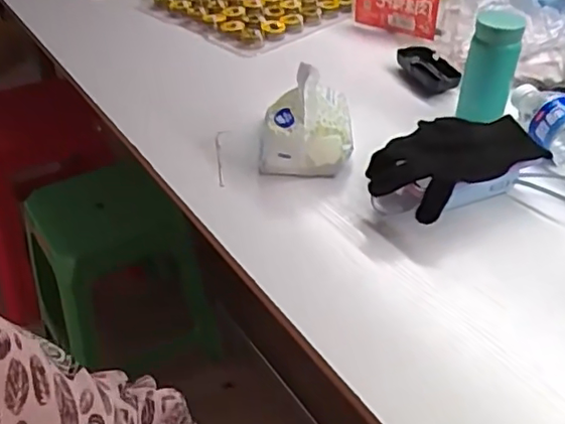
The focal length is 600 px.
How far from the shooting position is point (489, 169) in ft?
2.018

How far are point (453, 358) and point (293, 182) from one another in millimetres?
266

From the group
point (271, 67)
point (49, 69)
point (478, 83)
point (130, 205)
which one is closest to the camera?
point (478, 83)

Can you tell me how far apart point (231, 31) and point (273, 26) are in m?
0.074

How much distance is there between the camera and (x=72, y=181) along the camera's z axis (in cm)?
120.5

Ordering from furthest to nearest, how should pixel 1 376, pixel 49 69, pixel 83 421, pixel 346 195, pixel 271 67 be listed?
pixel 49 69 > pixel 271 67 > pixel 346 195 > pixel 83 421 > pixel 1 376

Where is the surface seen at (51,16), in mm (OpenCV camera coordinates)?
(-461, -391, 1194)

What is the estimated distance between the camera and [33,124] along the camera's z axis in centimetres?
142.4

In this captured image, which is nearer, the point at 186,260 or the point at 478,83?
the point at 478,83

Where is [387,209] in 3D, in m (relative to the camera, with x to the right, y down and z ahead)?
(0.109, -0.002, 0.634)

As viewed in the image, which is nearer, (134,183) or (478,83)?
(478,83)

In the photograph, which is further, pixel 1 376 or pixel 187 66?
pixel 187 66

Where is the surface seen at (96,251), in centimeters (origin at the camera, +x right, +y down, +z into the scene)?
(-34.7, 7.3, 111.3)

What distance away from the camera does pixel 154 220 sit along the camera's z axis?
1.101 meters

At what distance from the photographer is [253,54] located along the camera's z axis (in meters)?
0.942

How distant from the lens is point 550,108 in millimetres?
706

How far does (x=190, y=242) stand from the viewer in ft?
3.656

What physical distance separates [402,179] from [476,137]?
11.6cm

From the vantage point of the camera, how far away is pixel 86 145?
1418mm

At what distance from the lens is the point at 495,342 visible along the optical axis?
515 millimetres

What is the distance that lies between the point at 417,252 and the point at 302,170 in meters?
0.159

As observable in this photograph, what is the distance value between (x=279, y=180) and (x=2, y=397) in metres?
0.477

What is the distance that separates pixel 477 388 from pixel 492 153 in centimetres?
25.6
